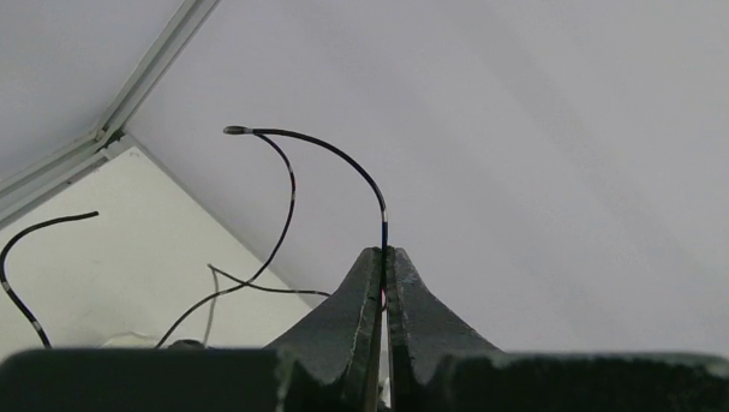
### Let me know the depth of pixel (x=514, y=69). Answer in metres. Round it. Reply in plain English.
Measured from the camera, pixel (x=514, y=69) is 0.64m away.

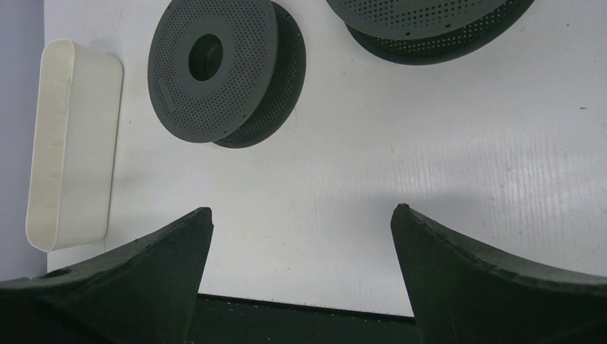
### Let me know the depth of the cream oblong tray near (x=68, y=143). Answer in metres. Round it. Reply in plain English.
Measured from the camera, the cream oblong tray near (x=68, y=143) is 0.47m away.

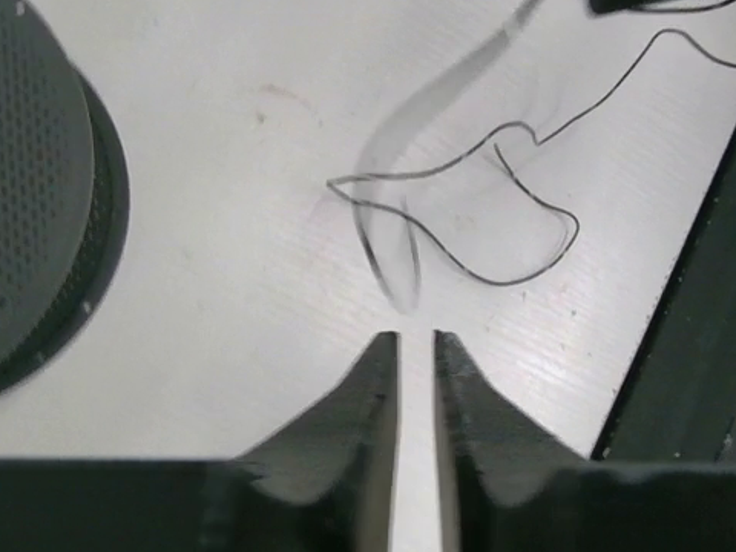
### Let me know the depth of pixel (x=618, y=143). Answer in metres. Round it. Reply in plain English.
Measured from the camera, pixel (x=618, y=143) is 0.37m away.

